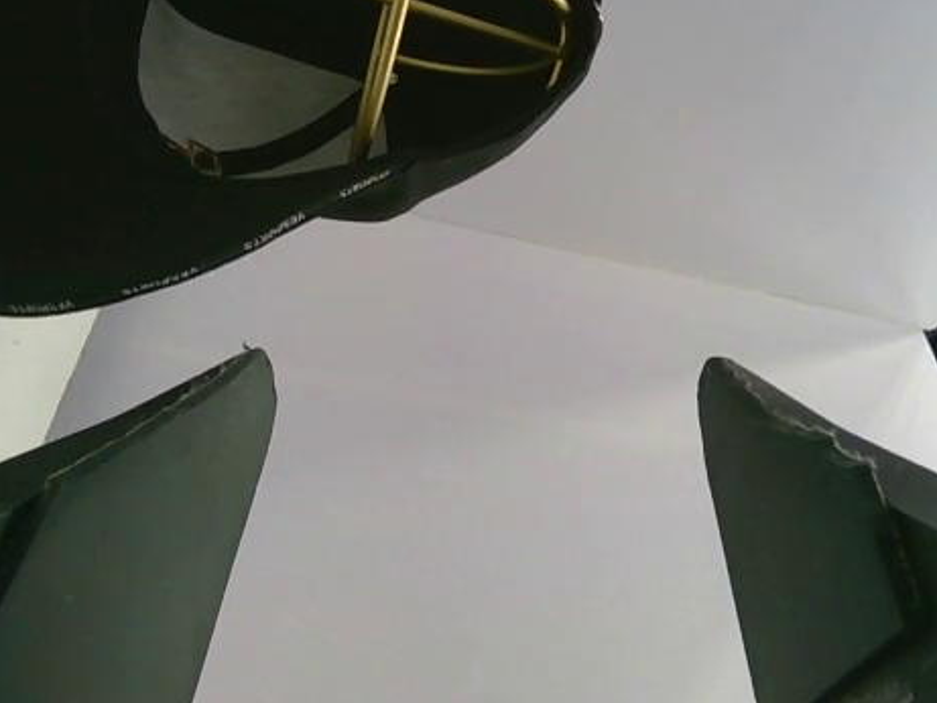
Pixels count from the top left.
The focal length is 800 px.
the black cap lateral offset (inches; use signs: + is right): -5.6
